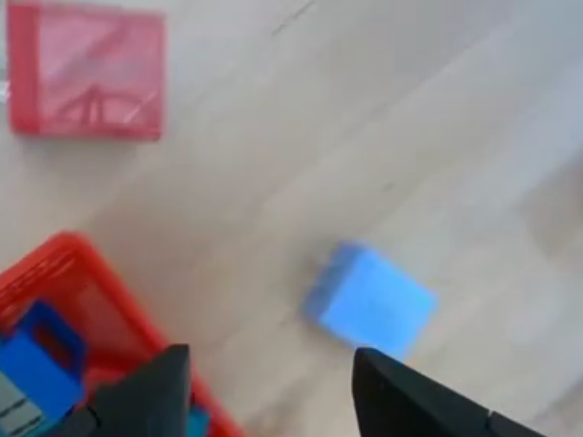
- Out of the red block at pixel (85, 68) and the lavender block at pixel (370, 298), which is closer to the end effector?
- the red block
